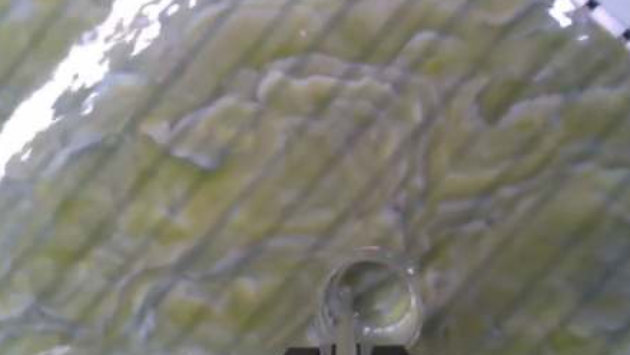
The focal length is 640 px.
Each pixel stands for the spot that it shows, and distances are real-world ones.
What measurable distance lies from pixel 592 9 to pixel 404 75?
0.17 metres

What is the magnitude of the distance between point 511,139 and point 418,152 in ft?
0.26

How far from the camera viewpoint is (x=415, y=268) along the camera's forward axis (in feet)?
1.82

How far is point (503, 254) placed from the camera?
21.41 inches

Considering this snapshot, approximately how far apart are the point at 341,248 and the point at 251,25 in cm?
21.3

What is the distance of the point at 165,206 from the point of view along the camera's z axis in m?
0.59

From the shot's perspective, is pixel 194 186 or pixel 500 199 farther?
pixel 194 186

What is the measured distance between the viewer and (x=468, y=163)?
54.7 centimetres

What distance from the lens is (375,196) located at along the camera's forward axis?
1.841 feet

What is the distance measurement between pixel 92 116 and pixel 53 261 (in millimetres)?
137

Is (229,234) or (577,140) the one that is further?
(229,234)

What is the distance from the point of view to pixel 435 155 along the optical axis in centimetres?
55.2

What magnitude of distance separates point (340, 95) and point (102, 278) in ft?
0.89

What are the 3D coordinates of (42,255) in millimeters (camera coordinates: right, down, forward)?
(-249, 71, 613)

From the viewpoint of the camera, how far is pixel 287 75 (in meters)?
0.57

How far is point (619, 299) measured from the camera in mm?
528

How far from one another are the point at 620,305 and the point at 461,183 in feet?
0.55

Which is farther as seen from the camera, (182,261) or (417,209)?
(182,261)

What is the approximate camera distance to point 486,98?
54.4 cm

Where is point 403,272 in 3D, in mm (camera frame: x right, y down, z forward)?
(75, 81, 548)

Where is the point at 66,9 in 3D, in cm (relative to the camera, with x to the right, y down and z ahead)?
(-22.4, -15.2, 60.5)
